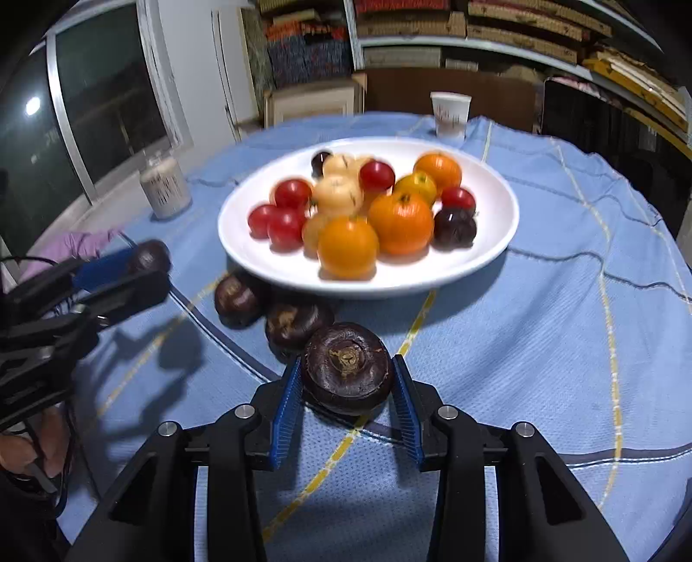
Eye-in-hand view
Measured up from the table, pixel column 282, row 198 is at 0.039 m.
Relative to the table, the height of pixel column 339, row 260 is 0.030 m.
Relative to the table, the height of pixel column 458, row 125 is 0.029 m.
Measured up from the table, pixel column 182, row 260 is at 0.000 m.
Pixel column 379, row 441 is 0.000 m above the table.
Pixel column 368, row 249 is 0.033 m above the table.
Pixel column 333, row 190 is 0.037 m above the table.
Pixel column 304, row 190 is 0.041 m above the table.
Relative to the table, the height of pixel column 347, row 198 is 0.031 m.
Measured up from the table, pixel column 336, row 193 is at 0.036 m.
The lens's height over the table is 0.131 m.
